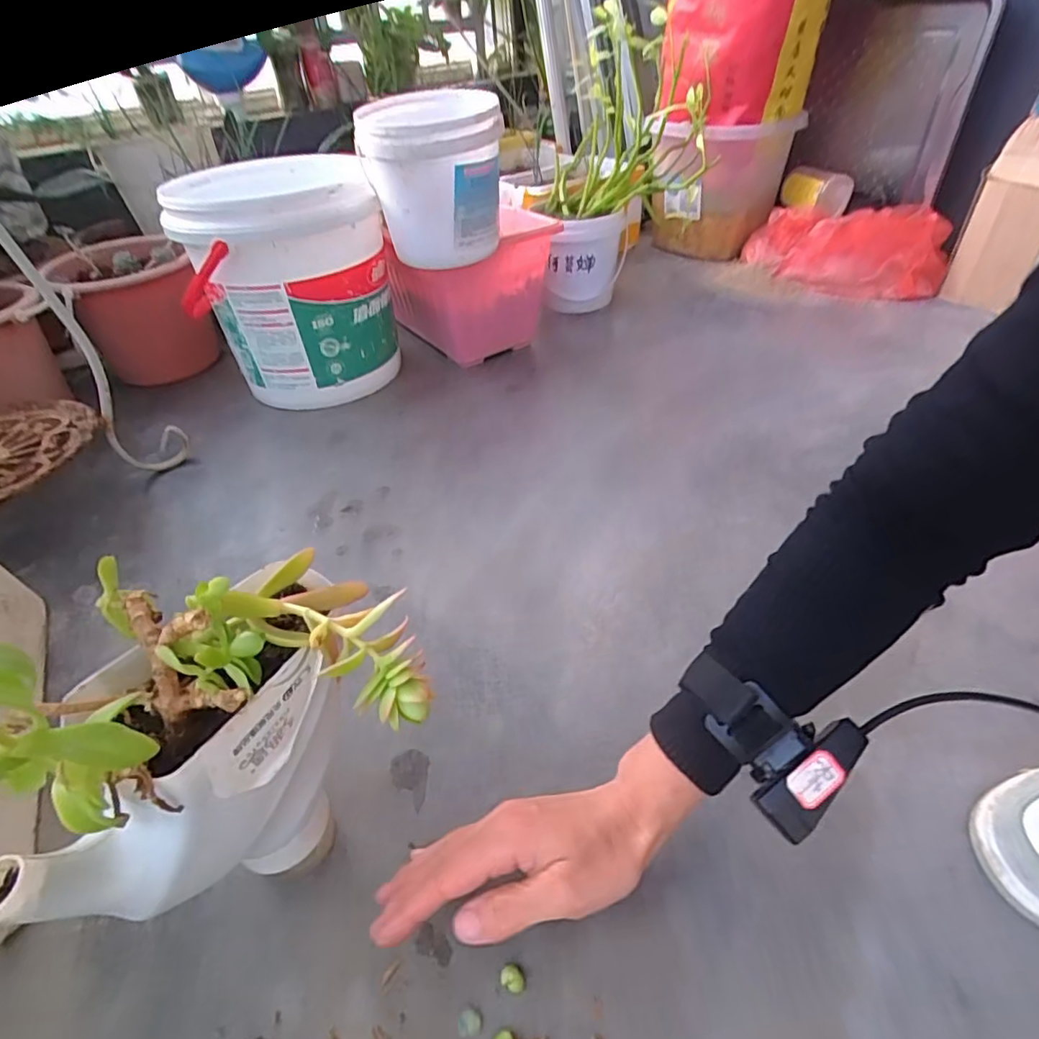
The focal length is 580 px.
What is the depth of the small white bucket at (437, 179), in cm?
68.3
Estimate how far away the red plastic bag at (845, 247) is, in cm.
99.3
